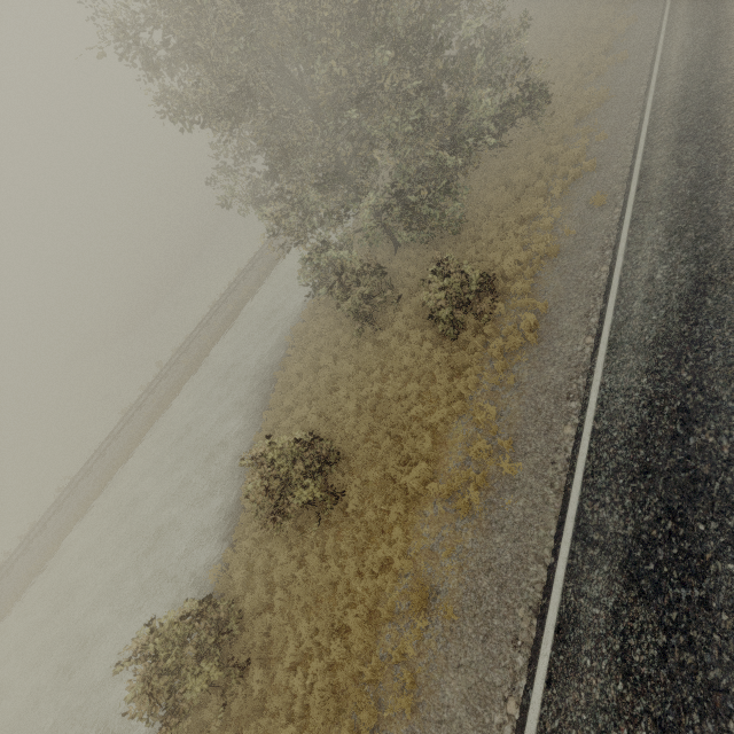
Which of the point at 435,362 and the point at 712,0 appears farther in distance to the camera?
the point at 712,0

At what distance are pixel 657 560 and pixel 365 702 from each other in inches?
270

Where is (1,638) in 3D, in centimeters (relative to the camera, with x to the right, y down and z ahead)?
(-2135, 1586, 2145)

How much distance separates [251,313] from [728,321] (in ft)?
92.7

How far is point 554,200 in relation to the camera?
51.0 feet

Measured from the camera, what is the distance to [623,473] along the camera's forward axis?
26.2 feet

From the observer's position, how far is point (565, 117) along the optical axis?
18.8 m

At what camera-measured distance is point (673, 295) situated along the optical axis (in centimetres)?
973

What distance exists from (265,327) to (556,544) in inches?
896

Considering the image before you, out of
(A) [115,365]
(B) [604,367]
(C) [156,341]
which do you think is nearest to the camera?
(B) [604,367]

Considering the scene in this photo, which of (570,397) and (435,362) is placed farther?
(435,362)

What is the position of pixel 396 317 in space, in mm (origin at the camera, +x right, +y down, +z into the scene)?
(1320, -2251, 16562)

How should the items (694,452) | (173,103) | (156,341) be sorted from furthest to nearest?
(156,341) > (173,103) > (694,452)

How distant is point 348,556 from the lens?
10836 millimetres

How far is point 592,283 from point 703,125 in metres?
7.38

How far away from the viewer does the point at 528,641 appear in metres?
7.34

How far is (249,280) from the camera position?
33938mm

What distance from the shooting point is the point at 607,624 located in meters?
6.70

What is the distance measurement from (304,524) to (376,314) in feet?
33.0

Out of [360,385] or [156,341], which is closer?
[360,385]

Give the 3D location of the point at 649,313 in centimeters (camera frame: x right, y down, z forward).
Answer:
(756, -143, 982)

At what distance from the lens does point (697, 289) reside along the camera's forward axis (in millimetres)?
9422

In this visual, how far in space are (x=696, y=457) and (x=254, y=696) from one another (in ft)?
39.3
